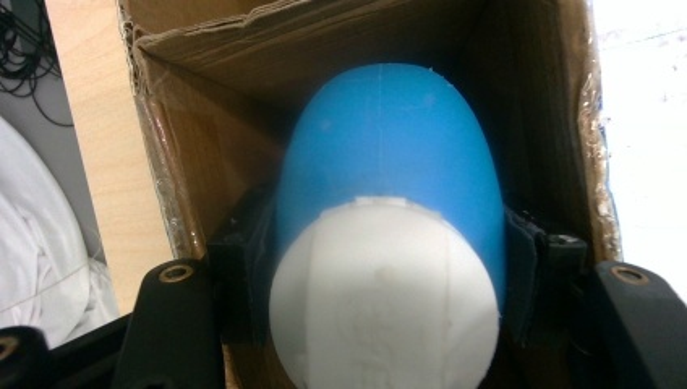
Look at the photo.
Pixel column 193, row 203 is how far from the camera (m)? Round it. Digits only. -> 0.08
The box at column 187, row 153 is how far from the camera (m)? Round it. Digits only. -> 0.10
Pixel column 668, row 114 is how far from the camera (m)? Round it. Digits only. -> 0.21
Pixel column 128, row 89 is how far from the camera (m)? Round it. Digits only. -> 0.29
Pixel column 331, row 148 is how far from the camera (m)? Round it. Digits only. -> 0.08
Pixel column 62, row 305 is how far from the camera (m)? Round it. Digits only. -> 1.02
Is pixel column 663, row 263 or is pixel column 469, row 179 the farther one from the camera? -> pixel column 663, row 263
